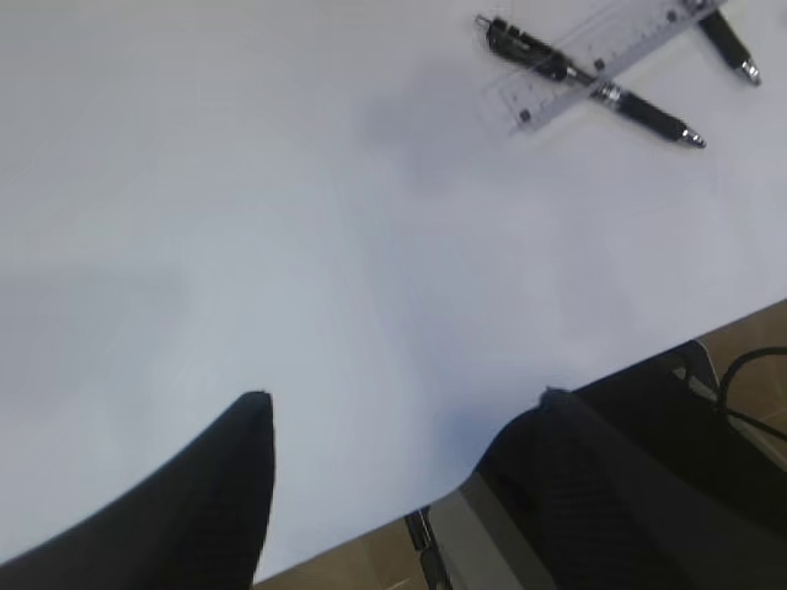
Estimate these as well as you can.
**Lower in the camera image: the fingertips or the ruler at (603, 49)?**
The fingertips are lower in the camera image.

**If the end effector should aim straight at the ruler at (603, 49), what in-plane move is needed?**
Go 0.115 m right and 0.068 m up.

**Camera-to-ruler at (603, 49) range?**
It's roughly 0.347 m from the lens.

